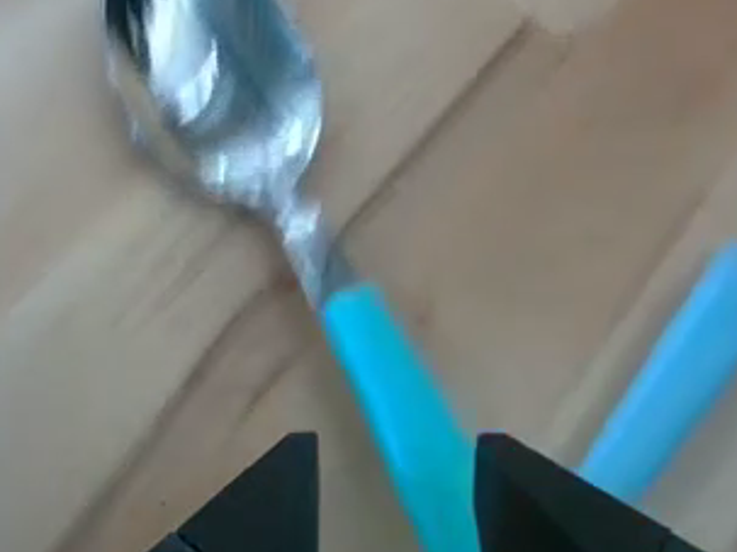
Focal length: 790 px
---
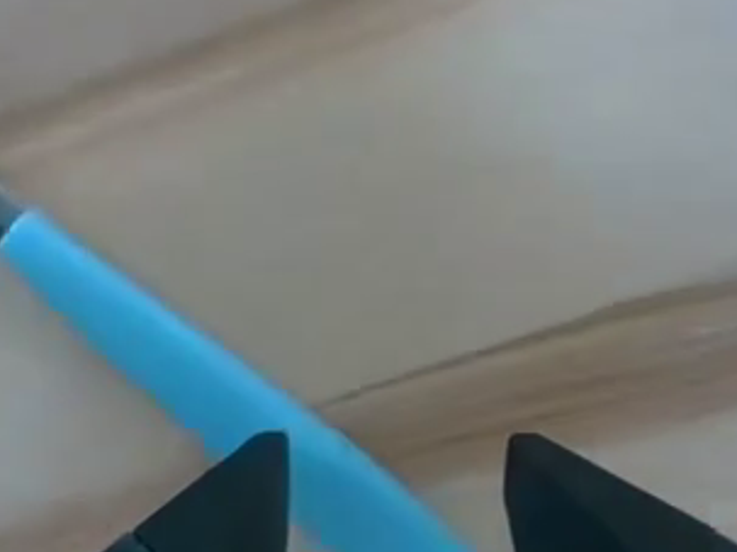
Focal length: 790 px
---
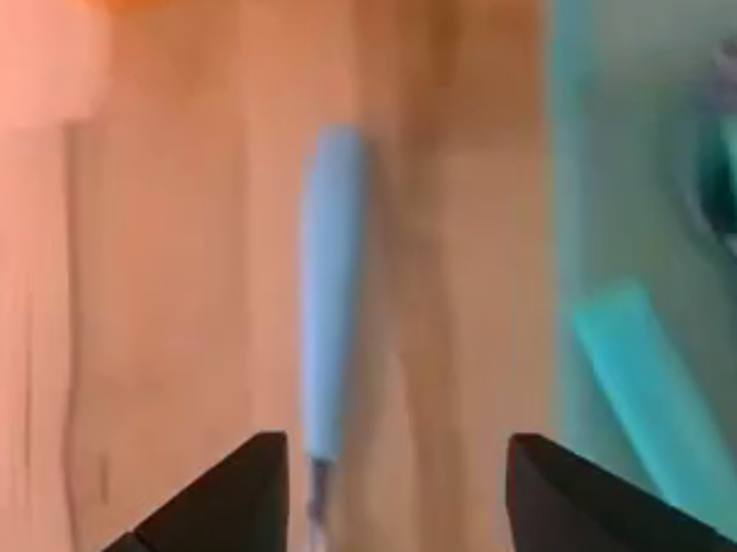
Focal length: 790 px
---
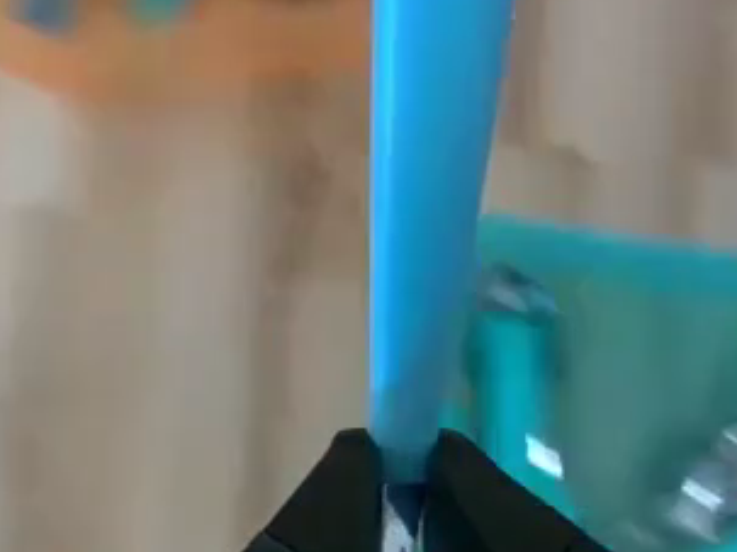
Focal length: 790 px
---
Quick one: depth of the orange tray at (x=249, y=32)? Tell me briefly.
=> The orange tray at (x=249, y=32) sits about 0.343 meters away.
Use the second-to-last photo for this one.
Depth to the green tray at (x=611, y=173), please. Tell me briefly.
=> It's about 0.209 meters away.
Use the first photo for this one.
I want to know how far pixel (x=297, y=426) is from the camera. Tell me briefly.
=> Pixel (x=297, y=426) sits about 0.137 meters away.
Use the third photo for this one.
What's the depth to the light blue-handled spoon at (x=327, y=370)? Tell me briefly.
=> Estimated at 0.209 meters.
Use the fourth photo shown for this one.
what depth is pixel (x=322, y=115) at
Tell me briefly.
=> The camera is 0.339 meters from pixel (x=322, y=115).
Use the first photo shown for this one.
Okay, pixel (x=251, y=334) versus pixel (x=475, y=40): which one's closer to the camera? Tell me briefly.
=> Pixel (x=251, y=334) is nearer the lens.
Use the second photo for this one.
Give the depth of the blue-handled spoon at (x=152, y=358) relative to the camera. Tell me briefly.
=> Approximately 0.119 meters.
